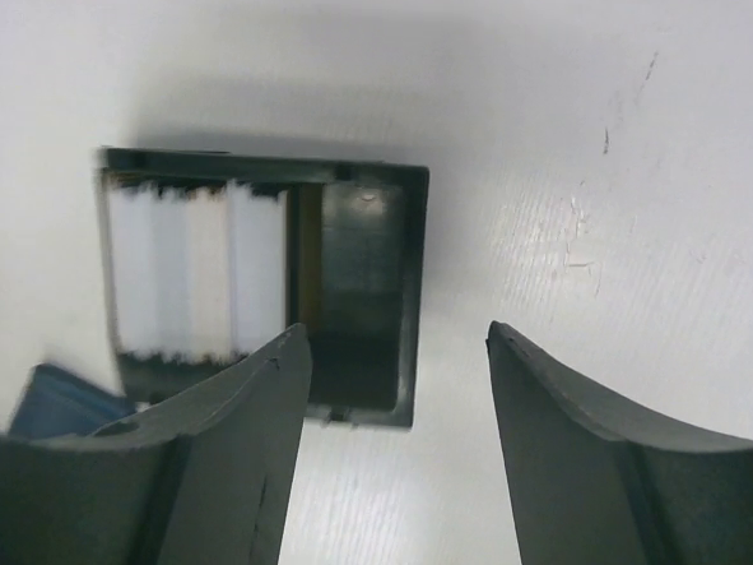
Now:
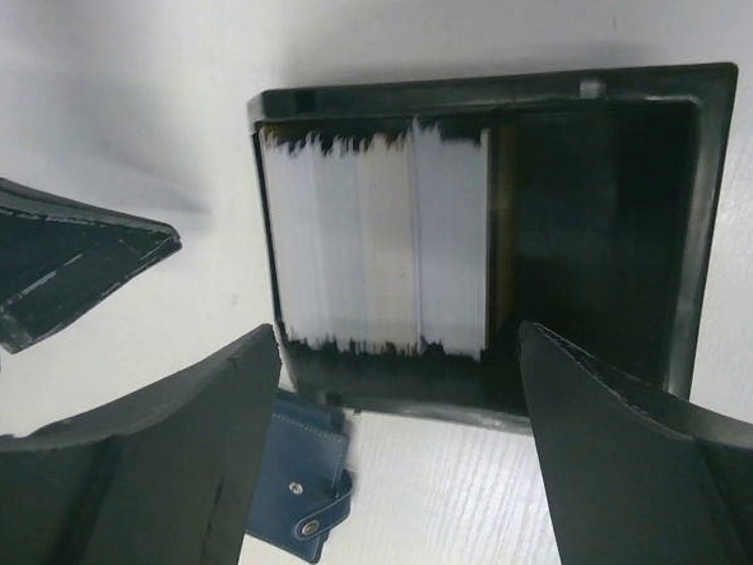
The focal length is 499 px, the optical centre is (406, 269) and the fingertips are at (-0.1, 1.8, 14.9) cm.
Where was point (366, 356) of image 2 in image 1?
[186, 366]
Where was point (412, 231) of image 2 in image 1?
[227, 265]
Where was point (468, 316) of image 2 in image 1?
[270, 333]
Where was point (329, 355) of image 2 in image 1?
[154, 364]
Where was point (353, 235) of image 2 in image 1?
[179, 265]
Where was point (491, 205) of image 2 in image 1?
[288, 248]
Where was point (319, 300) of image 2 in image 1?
[149, 318]
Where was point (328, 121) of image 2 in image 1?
[161, 176]
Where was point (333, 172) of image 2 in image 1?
[165, 214]
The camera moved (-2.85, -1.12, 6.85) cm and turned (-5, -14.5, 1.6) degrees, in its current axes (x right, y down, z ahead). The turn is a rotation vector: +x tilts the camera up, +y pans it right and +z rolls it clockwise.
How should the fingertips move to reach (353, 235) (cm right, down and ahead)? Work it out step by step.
Match in image 1: (179, 265)
Lens distortion: too large to triangulate
Depth ≈ 18.7 cm
Right of the camera = (x - centre x) * depth / focal length = (353 - 406) * 18.7 / 499 = -2.0 cm
Down from the camera = (y - centre y) * depth / focal length = (235 - 269) * 18.7 / 499 = -1.3 cm
From the fingertips = (right, down, depth) - fingertips = (-2.0, -1.3, 18.7) - (-0.1, 1.8, 14.9) = (-1.9, -3.1, 3.8) cm
Between the fingers? no
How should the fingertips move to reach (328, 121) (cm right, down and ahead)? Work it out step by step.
Match in image 1: (161, 176)
Lens distortion: too large to triangulate
Depth ≈ 17.5 cm
Right of the camera = (x - centre x) * depth / focal length = (328 - 406) * 17.5 / 499 = -2.7 cm
Down from the camera = (y - centre y) * depth / focal length = (121 - 269) * 17.5 / 499 = -5.2 cm
From the fingertips = (right, down, depth) - fingertips = (-2.7, -5.2, 17.5) - (-0.1, 1.8, 14.9) = (-2.6, -7.0, 2.6) cm
Between the fingers? no
